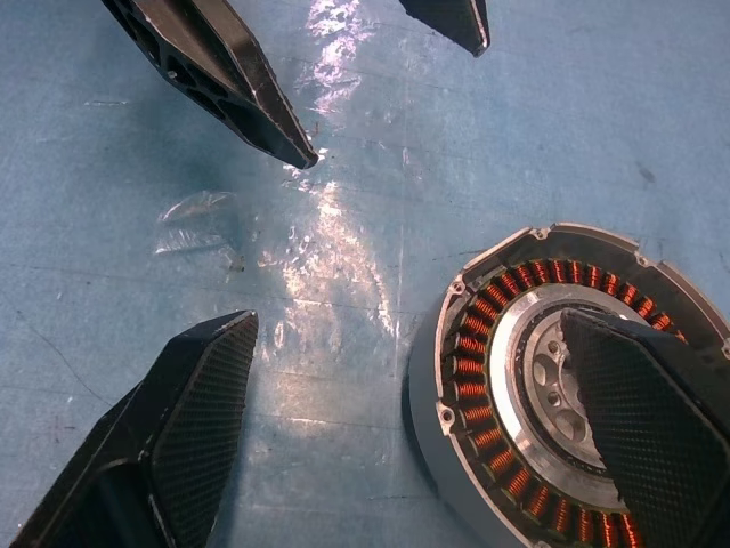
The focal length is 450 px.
Operator: Say the depth of point (x=24, y=427). Use centimetres. Answer in JSON.
Robot: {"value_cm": 11.7}
Operator: quick q: point (x=66, y=434) under 30cm from the cam? Answer in JSON.
Robot: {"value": true}
Operator: how far is it point (x=500, y=195) to point (x=477, y=211)
Use centimetres. Answer in JSON.
Robot: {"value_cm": 1.5}
Operator: Check whether point (x=477, y=211) lies at a greater depth than point (x=151, y=204). Answer in JSON.
Robot: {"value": true}
Operator: Of the two, point (x=668, y=484) and point (x=500, y=195), which is closest to the camera? Answer in JSON.
Robot: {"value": "point (x=668, y=484)"}
Operator: Estimate depth: point (x=246, y=117). Use centimetres. Answer in JSON.
Robot: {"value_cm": 10.9}
Operator: Determine the distance from point (x=66, y=434) to point (x=151, y=204). Use centimetres. Answer in JSON.
Robot: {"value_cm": 7.4}
Operator: Not the pixel distance, the real one: how far is point (x=246, y=117) from point (x=668, y=484) in centimetres? Answer in JSON.
Robot: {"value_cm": 11.0}
